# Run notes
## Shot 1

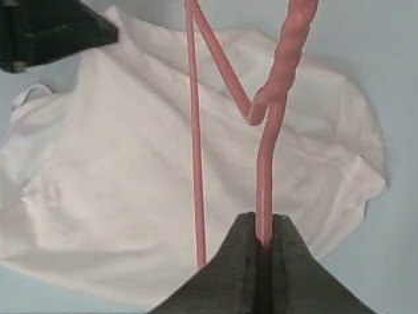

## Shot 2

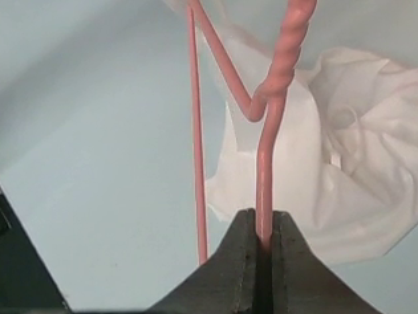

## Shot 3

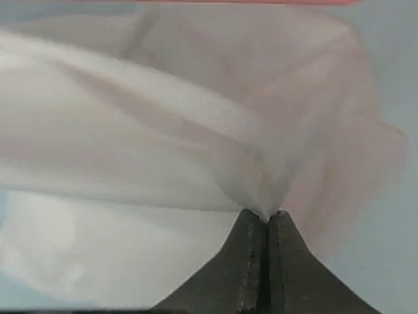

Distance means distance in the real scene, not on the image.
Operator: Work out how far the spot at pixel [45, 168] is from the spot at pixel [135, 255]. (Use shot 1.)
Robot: 11.8cm
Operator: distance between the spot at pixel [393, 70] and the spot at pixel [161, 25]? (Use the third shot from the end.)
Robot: 22.0cm
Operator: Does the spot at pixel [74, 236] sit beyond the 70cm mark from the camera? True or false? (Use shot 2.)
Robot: false
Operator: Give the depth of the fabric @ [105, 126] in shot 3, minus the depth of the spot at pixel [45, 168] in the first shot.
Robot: -30.5cm
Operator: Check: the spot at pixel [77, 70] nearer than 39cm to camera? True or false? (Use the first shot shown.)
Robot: false
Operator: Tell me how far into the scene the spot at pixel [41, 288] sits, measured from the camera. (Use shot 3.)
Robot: 30.1cm
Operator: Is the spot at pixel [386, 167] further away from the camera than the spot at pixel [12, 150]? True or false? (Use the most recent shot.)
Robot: true
